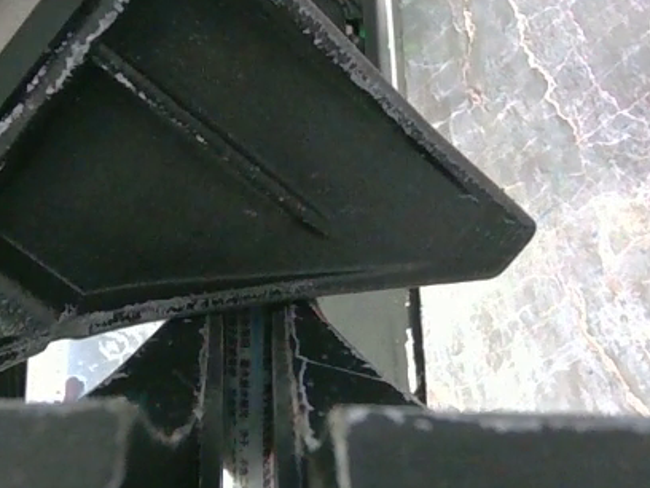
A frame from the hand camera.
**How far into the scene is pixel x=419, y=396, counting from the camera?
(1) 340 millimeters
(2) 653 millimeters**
(1)

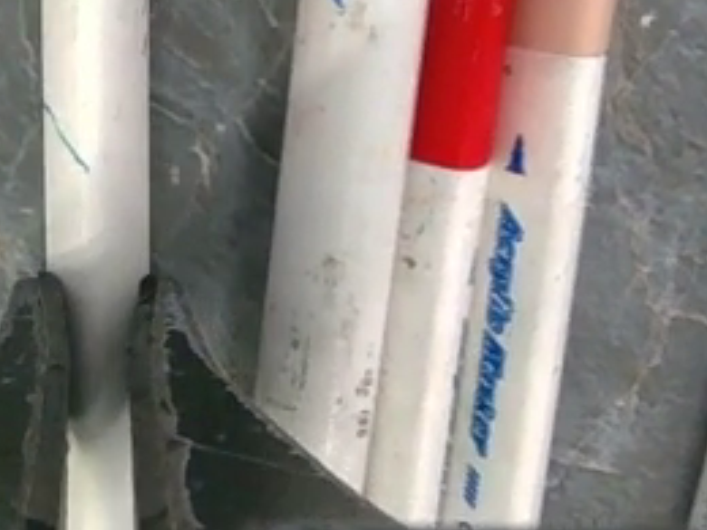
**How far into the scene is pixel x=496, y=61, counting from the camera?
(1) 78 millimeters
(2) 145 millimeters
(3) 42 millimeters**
(2)

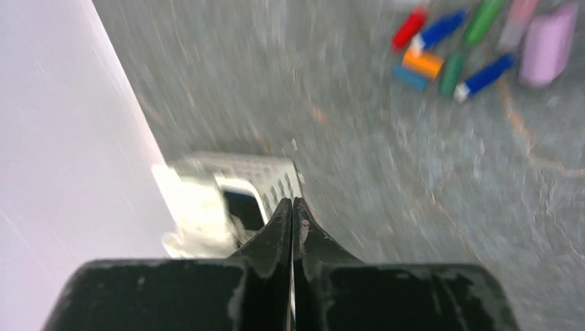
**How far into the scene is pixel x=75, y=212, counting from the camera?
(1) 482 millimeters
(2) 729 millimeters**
(1)

